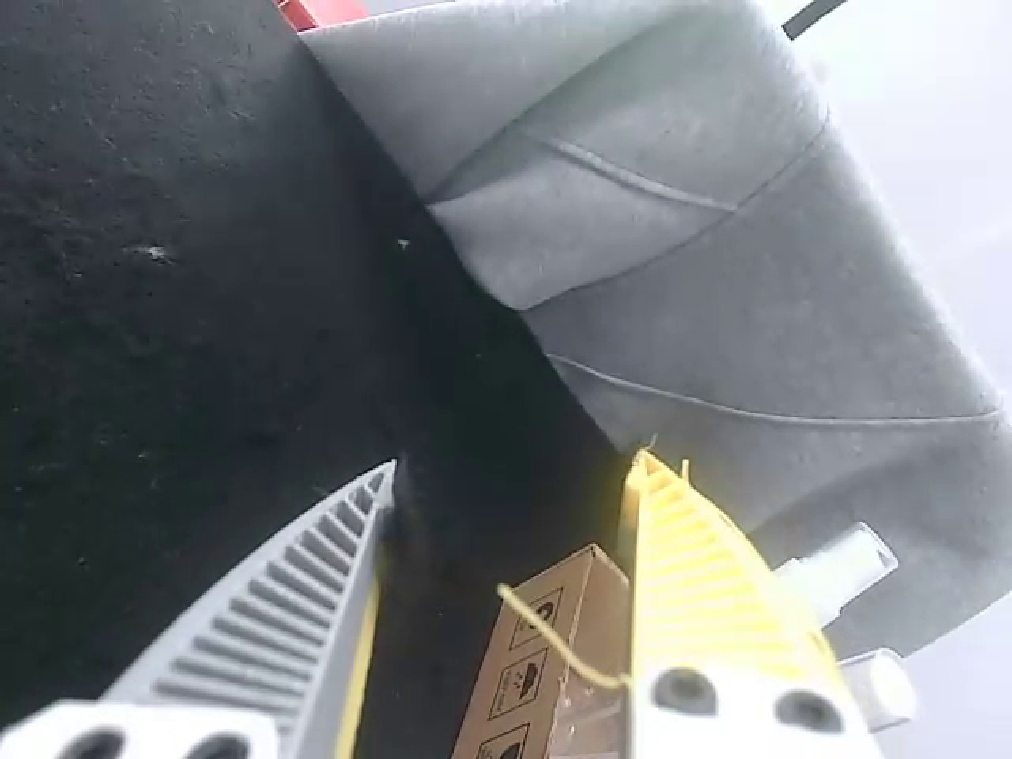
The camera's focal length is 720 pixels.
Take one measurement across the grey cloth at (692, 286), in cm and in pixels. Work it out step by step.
True span ≈ 20.9 cm
Opposite edges: (564, 378), (857, 168)
Apparent span = √((857 - 564)² + (378 - 168)²) = 360 px
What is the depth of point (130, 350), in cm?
23.8
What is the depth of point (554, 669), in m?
0.253
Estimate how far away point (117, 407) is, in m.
0.224
